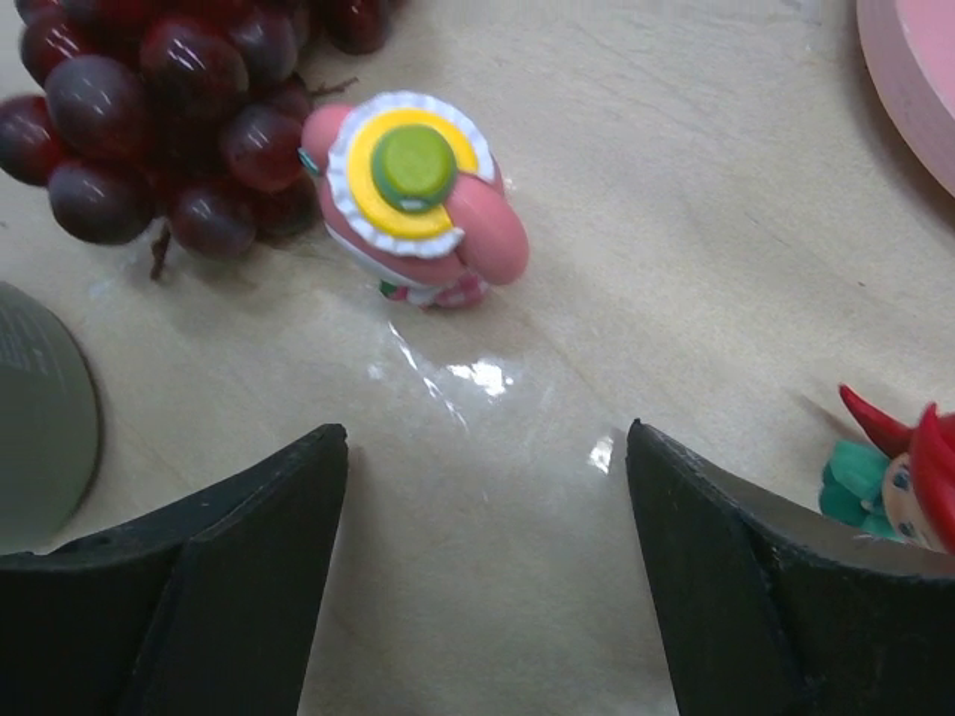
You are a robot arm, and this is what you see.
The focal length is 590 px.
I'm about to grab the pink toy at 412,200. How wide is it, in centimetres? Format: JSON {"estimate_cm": 3.8}
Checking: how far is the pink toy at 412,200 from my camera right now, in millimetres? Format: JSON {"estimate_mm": 112}
